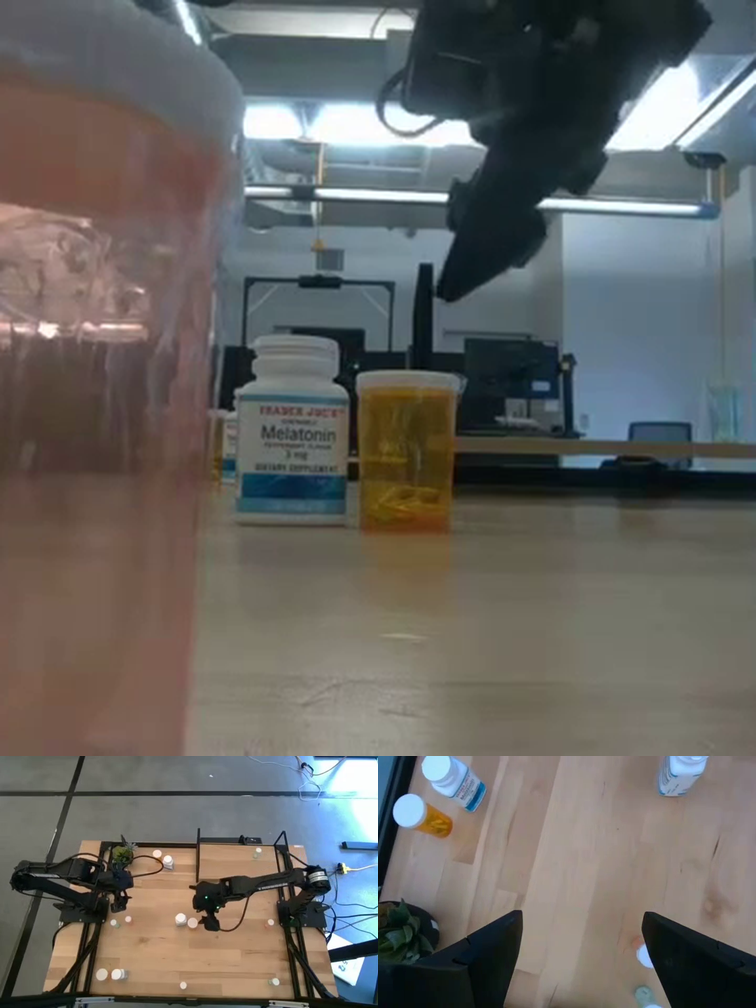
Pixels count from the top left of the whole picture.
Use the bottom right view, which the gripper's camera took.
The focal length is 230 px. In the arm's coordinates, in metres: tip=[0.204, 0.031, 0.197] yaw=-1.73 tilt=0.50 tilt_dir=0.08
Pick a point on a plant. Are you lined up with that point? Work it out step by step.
Plant: pixel (379, 924)
Going straight down, the gripper lands at: (590, 918)
Gap right in the image: about -0.239 m
Gap up in the image: about -0.005 m
Image right, in the arm's axes = (cos(yaw), sin(yaw)) = (cos(-1.73), sin(-1.73)) = (-0.159, -0.987)
Image up, in the arm's axes = (-sin(yaw), cos(yaw)) = (0.987, -0.159)
Move = gap right * image right + gap up * image up = -0.239 * (-0.159, -0.987) + (-0.005) * (0.987, -0.159) = (0.033, 0.237) m
Goal = tip + move = (0.204, 0.031) + (0.033, 0.237) = (0.237, 0.268) m
Length of the move = sqrt(0.033^2 + 0.237^2) = 0.239 m
Lined up (within 0.02 m)? 0.239 >= 0.02, so no
